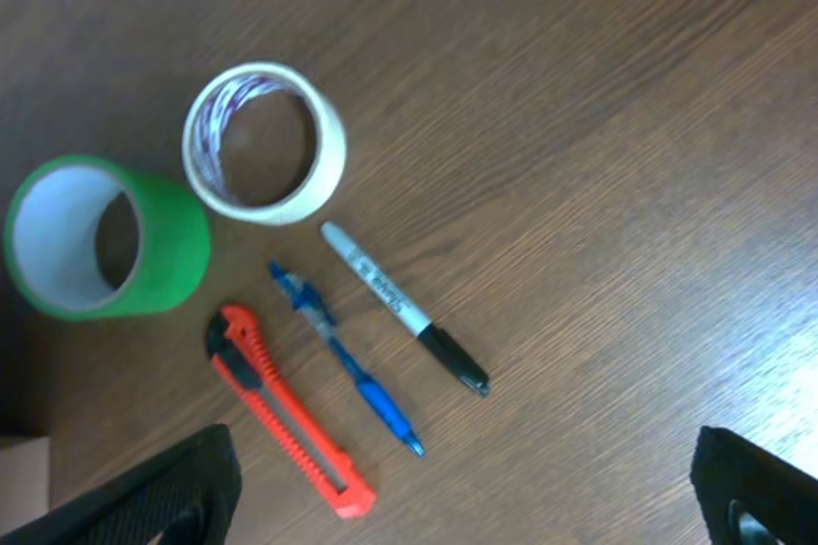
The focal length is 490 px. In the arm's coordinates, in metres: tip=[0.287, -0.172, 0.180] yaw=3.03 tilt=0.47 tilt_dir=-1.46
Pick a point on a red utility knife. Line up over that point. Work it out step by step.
Red utility knife: pixel (240, 358)
Spot straight below the gripper: (509, 342)
Error right in the picture ≈ -0.160 m
Error up in the picture ≈ -0.012 m
Picture right, in the arm's axes = (cos(yaw), sin(yaw)) = (cos(3.03), sin(3.03)) = (-0.994, 0.111)
Picture up, in the arm's axes = (-sin(yaw), cos(yaw)) = (-0.111, -0.994)
Move = error right × picture right + error up × picture up = -0.160 × (-0.994, 0.111) + (-0.012) × (-0.111, -0.994) = (0.160, -0.006) m
Target = tip + move = (0.287, -0.172) + (0.160, -0.006) = (0.447, -0.178) m
Distance to move = √(0.160² + (-0.006)²) = 0.160 m
Lined up already (within 0.02 m)? 0.160 ≥ 0.02, so no
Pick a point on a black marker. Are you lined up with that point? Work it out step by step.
Black marker: pixel (441, 345)
Spot straight below the gripper: (509, 342)
Error right in the picture ≈ -0.038 m
Error up in the picture ≈ -0.002 m
Picture right, in the arm's axes = (cos(yaw), sin(yaw)) = (cos(3.03), sin(3.03)) = (-0.994, 0.111)
Picture up, in the arm's axes = (-sin(yaw), cos(yaw)) = (-0.111, -0.994)
Move = error right × picture right + error up × picture up = -0.038 × (-0.994, 0.111) + (-0.002) × (-0.111, -0.994) = (0.038, -0.002) m
Target = tip + move = (0.287, -0.172) + (0.038, -0.002) = (0.325, -0.174) m
Distance to move = √(0.038² + (-0.002)²) = 0.038 m
Lined up (within 0.02 m)? 0.038 ≥ 0.02, so no
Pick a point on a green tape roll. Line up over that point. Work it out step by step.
Green tape roll: pixel (68, 191)
Spot straight below the gripper: (509, 342)
Error right in the picture ≈ -0.253 m
Error up in the picture ≈ 0.085 m
Picture right, in the arm's axes = (cos(yaw), sin(yaw)) = (cos(3.03), sin(3.03)) = (-0.994, 0.111)
Picture up, in the arm's axes = (-sin(yaw), cos(yaw)) = (-0.111, -0.994)
Move = error right × picture right + error up × picture up = -0.253 × (-0.994, 0.111) + 0.085 × (-0.111, -0.994) = (0.242, -0.113) m
Target = tip + move = (0.287, -0.172) + (0.242, -0.113) = (0.529, -0.285) m
Distance to move = √(0.242² + (-0.113)²) = 0.267 m
Lined up already (within 0.02 m)? 0.267 ≥ 0.02, so no
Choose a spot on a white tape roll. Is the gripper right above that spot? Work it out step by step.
White tape roll: pixel (253, 80)
Spot straight below the gripper: (509, 342)
Error right in the picture ≈ -0.151 m
Error up in the picture ≈ 0.153 m
Picture right, in the arm's axes = (cos(yaw), sin(yaw)) = (cos(3.03), sin(3.03)) = (-0.994, 0.111)
Picture up, in the arm's axes = (-sin(yaw), cos(yaw)) = (-0.111, -0.994)
Move = error right × picture right + error up × picture up = -0.151 × (-0.994, 0.111) + 0.153 × (-0.111, -0.994) = (0.133, -0.169) m
Target = tip + move = (0.287, -0.172) + (0.133, -0.169) = (0.420, -0.341) m
Distance to move = √(0.133² + (-0.169)²) = 0.215 m
Lined up (within 0.02 m)? 0.215 ≥ 0.02, so no
